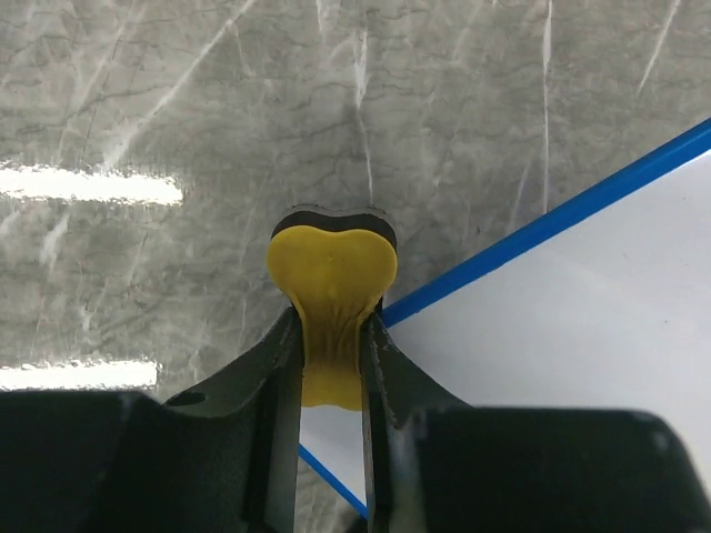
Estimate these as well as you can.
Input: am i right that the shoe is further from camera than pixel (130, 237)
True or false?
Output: No shoe in this image.
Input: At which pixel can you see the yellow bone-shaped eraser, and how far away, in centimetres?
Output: (330, 291), 13.0 cm
